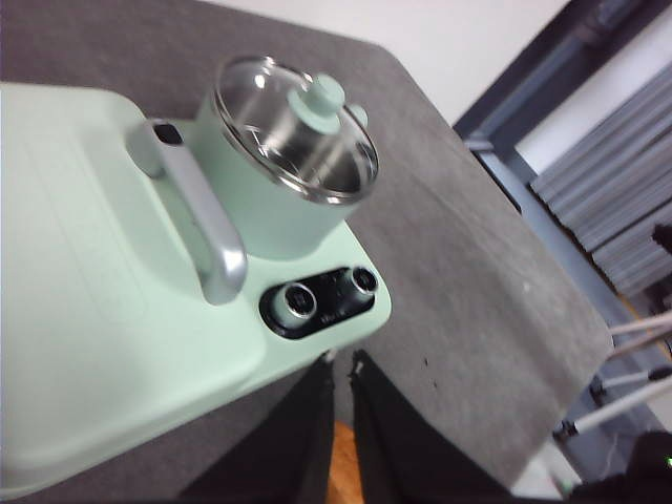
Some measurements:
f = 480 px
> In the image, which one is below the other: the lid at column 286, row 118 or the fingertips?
The fingertips.
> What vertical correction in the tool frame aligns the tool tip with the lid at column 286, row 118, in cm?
Up 3.8 cm.
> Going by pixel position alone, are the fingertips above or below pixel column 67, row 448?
Above.
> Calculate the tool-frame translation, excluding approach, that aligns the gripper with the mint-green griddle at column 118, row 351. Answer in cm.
Left 12.5 cm, down 7.2 cm.
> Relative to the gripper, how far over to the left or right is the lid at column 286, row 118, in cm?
Left 4.7 cm.
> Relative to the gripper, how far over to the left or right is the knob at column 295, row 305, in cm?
Left 3.9 cm.
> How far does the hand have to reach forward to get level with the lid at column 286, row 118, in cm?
~29.2 cm.
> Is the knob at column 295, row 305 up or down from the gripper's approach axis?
Down.
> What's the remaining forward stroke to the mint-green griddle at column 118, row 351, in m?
~0.122 m.
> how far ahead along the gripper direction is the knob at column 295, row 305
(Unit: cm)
~23.0 cm.
